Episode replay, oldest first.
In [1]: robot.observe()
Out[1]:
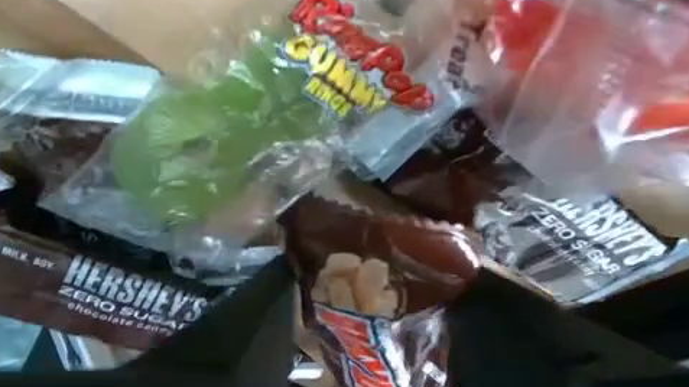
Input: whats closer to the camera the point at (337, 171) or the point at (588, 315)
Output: point at (337, 171)
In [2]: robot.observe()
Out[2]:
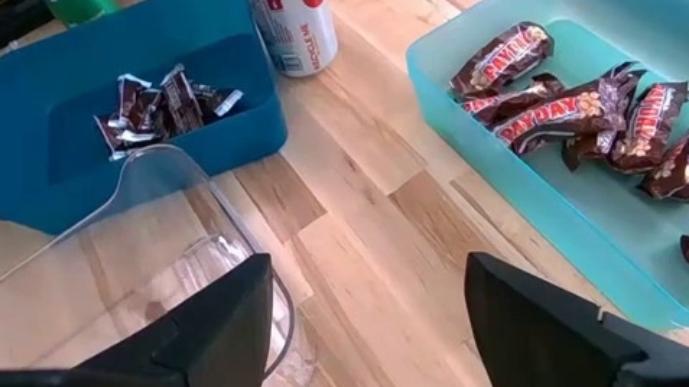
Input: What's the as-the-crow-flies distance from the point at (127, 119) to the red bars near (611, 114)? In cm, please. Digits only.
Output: 39.8
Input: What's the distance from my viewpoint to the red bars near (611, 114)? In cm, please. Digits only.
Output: 31.4
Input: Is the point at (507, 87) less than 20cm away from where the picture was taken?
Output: no
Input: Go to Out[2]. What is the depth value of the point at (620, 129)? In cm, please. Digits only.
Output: 31.6
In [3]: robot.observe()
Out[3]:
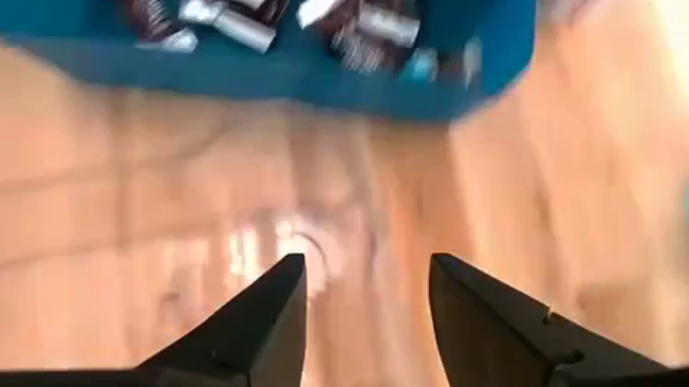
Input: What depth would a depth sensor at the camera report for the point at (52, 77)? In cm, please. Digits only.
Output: 26.8
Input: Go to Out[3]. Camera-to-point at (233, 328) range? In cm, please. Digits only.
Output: 6.9
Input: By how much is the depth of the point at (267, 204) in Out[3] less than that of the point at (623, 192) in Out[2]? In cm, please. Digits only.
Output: 8.4
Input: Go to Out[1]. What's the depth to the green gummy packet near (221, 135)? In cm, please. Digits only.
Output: 7.6
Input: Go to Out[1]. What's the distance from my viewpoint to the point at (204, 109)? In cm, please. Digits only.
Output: 7.4
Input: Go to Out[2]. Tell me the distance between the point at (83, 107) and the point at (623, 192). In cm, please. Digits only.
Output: 49.9
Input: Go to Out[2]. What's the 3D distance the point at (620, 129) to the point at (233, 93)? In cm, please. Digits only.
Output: 31.1
